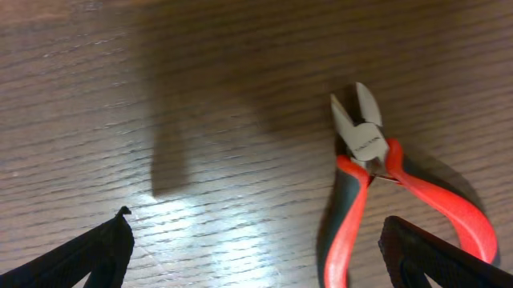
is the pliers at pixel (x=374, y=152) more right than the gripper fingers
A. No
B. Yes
B
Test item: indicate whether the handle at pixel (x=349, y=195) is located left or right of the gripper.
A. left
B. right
B
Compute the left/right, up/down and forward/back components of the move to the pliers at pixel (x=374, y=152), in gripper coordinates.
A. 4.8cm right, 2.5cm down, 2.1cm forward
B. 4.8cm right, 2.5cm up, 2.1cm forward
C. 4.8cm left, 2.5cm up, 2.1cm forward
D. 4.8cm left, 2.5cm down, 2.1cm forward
B
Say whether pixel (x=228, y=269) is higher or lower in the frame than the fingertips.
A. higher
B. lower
B
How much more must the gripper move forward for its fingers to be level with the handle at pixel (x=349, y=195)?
2.0cm
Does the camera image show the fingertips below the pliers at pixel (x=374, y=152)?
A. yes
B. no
A
